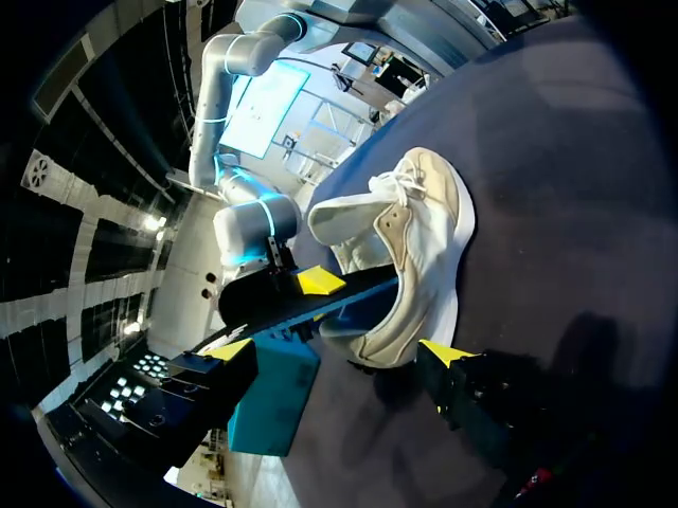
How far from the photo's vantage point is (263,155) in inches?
71.08

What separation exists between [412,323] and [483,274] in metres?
0.089

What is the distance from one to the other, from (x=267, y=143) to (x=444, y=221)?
202.6 cm

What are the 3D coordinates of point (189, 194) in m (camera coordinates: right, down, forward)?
(-4.575, -2.020, 5.623)

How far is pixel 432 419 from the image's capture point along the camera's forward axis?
165 mm

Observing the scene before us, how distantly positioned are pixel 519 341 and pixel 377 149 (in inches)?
21.91

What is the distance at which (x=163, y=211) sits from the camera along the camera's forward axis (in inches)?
207.75

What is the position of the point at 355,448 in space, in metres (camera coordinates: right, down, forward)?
(0.026, 0.264, 0.230)

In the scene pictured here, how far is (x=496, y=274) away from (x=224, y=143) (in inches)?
86.48

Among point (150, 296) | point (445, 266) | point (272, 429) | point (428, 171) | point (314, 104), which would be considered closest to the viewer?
point (445, 266)

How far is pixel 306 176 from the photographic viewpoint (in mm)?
3903

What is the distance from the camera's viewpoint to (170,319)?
18.441 feet

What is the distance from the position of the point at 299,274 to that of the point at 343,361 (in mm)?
217

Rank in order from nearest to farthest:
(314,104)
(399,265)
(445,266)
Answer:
(399,265) → (445,266) → (314,104)

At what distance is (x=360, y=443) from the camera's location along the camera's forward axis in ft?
0.745

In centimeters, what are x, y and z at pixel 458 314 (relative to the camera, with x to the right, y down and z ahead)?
(12.2, 5.6, 19.7)

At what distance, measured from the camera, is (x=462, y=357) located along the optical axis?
0.071m

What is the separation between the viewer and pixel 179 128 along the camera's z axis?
13.578ft

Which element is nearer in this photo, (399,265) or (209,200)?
(399,265)

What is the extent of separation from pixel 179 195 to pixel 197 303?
3.440 meters

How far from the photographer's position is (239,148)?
1729 mm

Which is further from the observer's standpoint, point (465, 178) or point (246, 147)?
point (246, 147)
